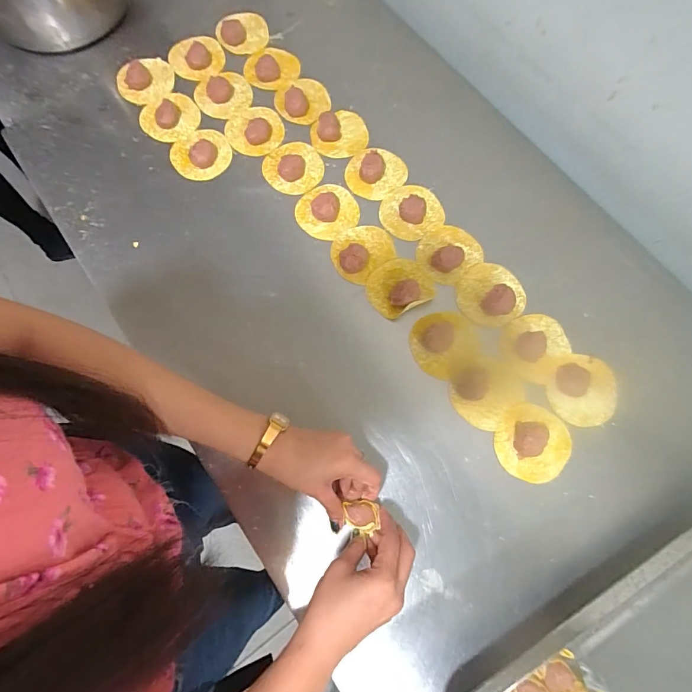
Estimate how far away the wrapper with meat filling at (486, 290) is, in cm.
49.4
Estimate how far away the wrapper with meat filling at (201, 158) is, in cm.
55.5
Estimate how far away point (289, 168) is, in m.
0.538
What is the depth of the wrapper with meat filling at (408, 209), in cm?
52.9
